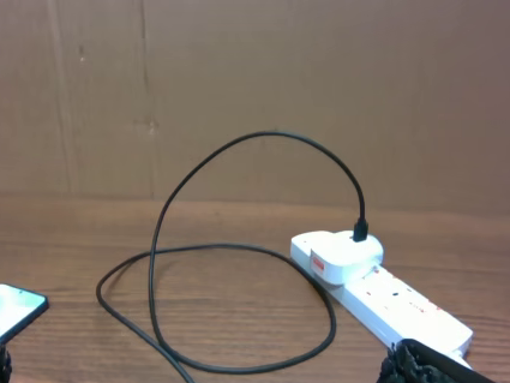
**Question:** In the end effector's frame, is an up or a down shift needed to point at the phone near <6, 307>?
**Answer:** Down

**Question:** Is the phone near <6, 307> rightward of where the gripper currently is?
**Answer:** No

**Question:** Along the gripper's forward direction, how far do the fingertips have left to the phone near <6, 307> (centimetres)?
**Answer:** Approximately 24.3 centimetres

